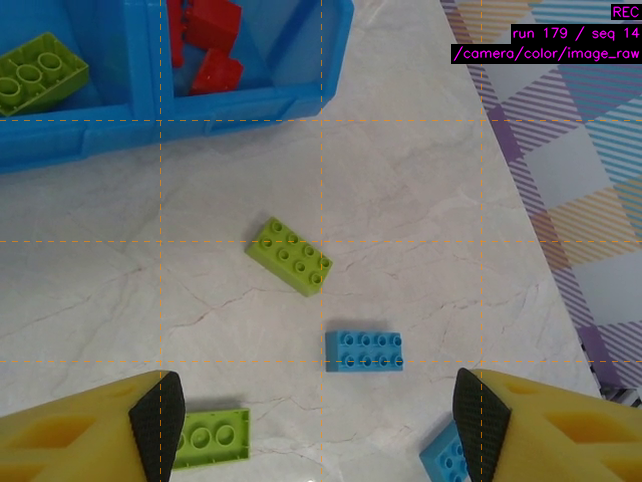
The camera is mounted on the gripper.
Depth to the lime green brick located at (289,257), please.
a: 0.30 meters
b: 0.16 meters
a: 0.30 meters
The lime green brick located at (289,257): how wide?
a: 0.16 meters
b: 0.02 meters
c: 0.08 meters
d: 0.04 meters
d: 0.04 meters
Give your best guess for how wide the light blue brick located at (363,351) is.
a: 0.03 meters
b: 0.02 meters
a: 0.03 meters
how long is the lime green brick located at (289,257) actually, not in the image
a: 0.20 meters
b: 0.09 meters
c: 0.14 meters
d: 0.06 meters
d: 0.06 meters
